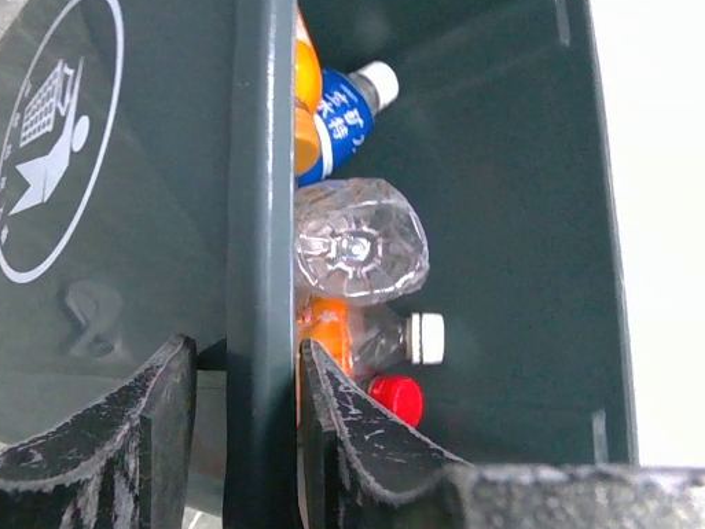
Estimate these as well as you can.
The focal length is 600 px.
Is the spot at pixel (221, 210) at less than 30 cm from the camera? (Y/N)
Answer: Y.
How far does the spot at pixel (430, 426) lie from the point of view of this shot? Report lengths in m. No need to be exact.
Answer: 0.31 m.
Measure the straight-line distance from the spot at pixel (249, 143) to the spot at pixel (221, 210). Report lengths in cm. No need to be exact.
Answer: 2 cm.
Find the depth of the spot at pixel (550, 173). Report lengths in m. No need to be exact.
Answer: 0.30 m.
